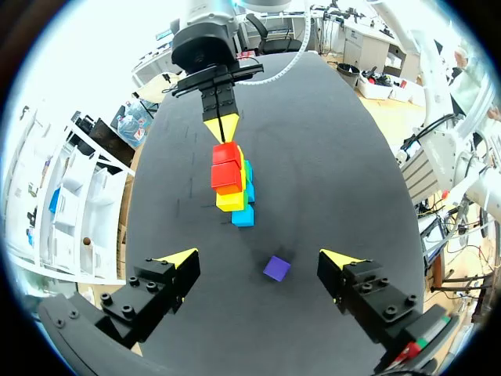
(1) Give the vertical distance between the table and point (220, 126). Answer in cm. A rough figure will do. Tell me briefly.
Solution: Measured up from the table, point (220, 126) is at 14 cm.
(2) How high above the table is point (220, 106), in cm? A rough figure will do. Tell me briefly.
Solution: Point (220, 106) is 15 cm above the table.
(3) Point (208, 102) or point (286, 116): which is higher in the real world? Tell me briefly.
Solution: The one that's higher is point (208, 102).
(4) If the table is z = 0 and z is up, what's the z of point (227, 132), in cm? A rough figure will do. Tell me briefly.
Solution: Measured up from the table, point (227, 132) is at 13 cm.
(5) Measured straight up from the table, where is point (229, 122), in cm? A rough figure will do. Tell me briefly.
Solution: Relative to the table, the height of point (229, 122) is 14 cm.
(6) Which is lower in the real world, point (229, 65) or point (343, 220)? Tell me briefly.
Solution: Of point (229, 65) and point (343, 220), point (343, 220) is lower.
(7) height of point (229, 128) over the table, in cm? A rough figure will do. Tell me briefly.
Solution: Measured up from the table, point (229, 128) is at 13 cm.
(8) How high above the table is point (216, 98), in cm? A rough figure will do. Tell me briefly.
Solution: Point (216, 98) is 16 cm above the table.
